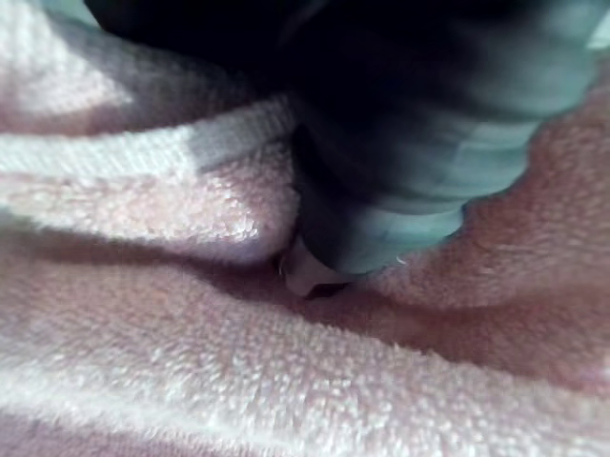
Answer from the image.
Input: Please compute the straight-line distance between the spot at pixel (286, 114) and the spot at pixel (446, 98). [centimetres] A rough figure will do. Use a full sentence.
Output: The real-world distance between the spot at pixel (286, 114) and the spot at pixel (446, 98) is approximately 4 centimeters.
Input: Which is the closer of the two, the spot at pixel (496, 40) or the spot at pixel (286, 114)? Use a full sentence.
Output: Out of the spot at pixel (496, 40) and the spot at pixel (286, 114), closest to the camera is the spot at pixel (496, 40).
Input: What's the z-distance of the spot at pixel (446, 98) from the camera (centimetres)? A rough figure will do. Use a full sentence.
Output: The spot at pixel (446, 98) is at a depth of 6 centimeters.
Input: Let me know the depth of the spot at pixel (466, 64). [centimetres] A rough figure will do. Use a full sentence.
Output: From the viewpoint of this photo, the spot at pixel (466, 64) is 6 centimeters away.
Input: Find the distance between the spot at pixel (466, 64) and the spot at pixel (587, 394). [centimetres] A rough figure will do. Use a full sentence.
Output: The 3D distance between the spot at pixel (466, 64) and the spot at pixel (587, 394) comes to 9 centimeters.
